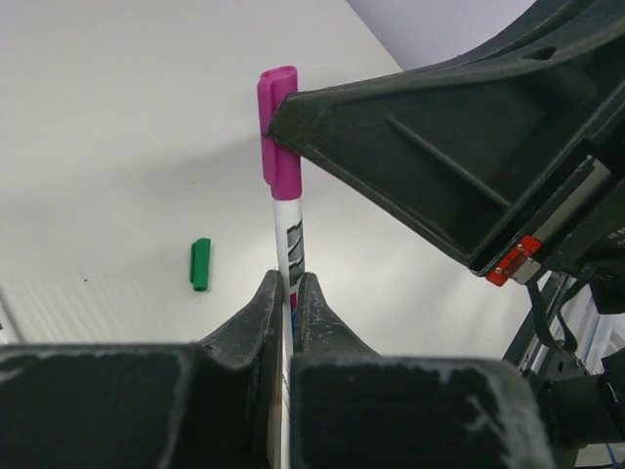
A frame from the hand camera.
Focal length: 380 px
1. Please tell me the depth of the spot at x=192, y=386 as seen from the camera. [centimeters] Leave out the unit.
3.4
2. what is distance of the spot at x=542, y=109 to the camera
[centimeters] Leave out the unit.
11.7
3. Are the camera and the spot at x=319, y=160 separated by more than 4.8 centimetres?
yes
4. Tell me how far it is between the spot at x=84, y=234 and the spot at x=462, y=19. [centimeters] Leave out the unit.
61.1
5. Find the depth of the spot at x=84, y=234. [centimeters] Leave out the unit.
26.5
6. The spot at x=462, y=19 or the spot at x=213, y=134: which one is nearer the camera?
spot at x=213, y=134
